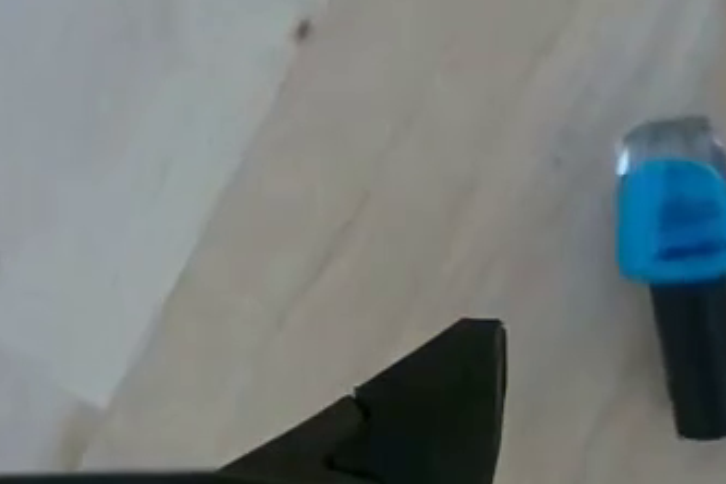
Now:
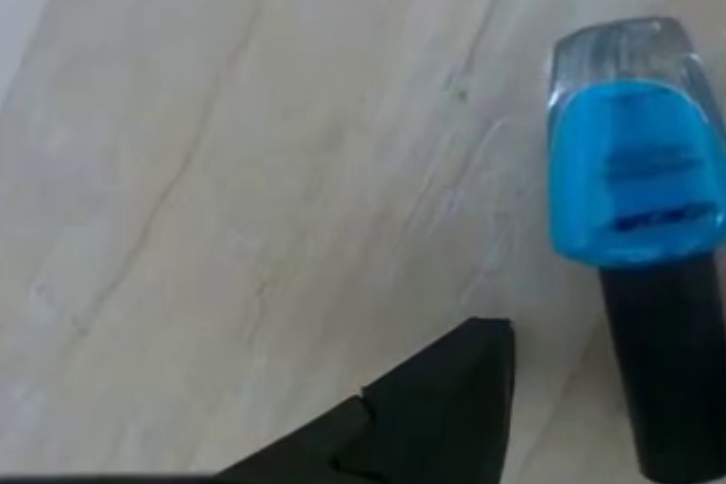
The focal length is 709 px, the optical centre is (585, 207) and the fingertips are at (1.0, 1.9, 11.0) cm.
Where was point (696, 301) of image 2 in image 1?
[715, 312]
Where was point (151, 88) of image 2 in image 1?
[341, 152]
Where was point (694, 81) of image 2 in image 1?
[718, 160]
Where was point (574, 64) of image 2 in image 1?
[637, 146]
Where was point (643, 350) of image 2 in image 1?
[680, 339]
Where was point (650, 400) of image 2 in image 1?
[684, 373]
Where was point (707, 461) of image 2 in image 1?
[724, 423]
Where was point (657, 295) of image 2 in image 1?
[689, 306]
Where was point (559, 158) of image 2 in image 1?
[625, 209]
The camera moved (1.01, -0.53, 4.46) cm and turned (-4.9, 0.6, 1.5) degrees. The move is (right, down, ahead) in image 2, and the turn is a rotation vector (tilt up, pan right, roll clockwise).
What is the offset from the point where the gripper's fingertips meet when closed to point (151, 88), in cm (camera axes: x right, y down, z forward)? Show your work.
Same point in image 1: (341, 152)
Lens distortion: small
Without the rotation = (341, 152) rotated by (4.9, -0.6, -1.5) degrees = (328, 97)
Parallax in x = 328 - 151 = 177 px
Pixels from centre = 328 - 585 = -257 px
Depth = (focal length · move right - pixels from centre · move ahead) / parallax = (709 · 1.01 - (-257) · 4.46) / 177 = (716.09 - (-1146.22)) / 177 = 1862.31 / 177 = 10.5 cm
Right of the camera = (x - centre x) · depth / focal length = (151 - 585) · 10.5 / 709 = -6.4 cm
Down from the camera = (y - centre y) · depth / focal length = (88 - 207) · 10.5 / 709 = -1.8 cm
Offset = (right, down, depth) - fingertips = (-6.4, -1.8, 10.5) - (1.0, 1.9, 11.0) = (-7.4, -3.7, -0.5) cm
Between the fingers? no
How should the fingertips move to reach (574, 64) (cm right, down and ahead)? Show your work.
Same point in image 1: (637, 146)
Lens distortion: small
Without the rotation = (637, 146) rotated by (4.9, -0.6, -1.5) degrees = (628, 83)
Parallax in x = 628 - 574 = 54 px
Pixels from centre = 628 - 585 = 43 px
Depth = (focal length · move right - pixels from centre · move ahead) / parallax = (709 · 1.01 - 43 · 4.46) / 54 = (716.09 - 191.78) / 54 = 524.31 / 54 = 9.7 cm
Right of the camera = (x - centre x) · depth / focal length = (574 - 585) · 9.7 / 709 = -0.2 cm
Down from the camera = (y - centre y) · depth / focal length = (64 - 207) · 9.7 / 709 = -2.0 cm
Offset = (right, down, depth) - fingertips = (-0.2, -2.0, 9.7) - (1.0, 1.9, 11.0) = (-1.2, -3.9, -1.3) cm
Between the fingers? no
